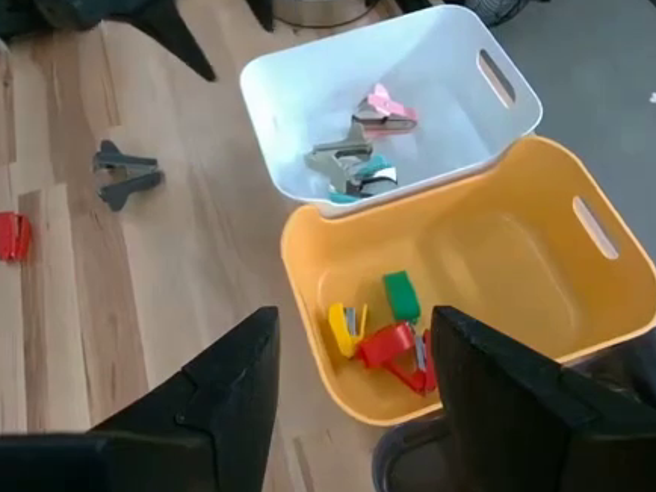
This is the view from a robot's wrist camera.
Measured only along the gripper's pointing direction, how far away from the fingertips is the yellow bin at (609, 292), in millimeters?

around 187 millimeters

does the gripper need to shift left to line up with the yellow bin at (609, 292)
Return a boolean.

false

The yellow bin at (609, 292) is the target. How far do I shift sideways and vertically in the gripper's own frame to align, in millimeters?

179 millimeters right / 87 millimeters down

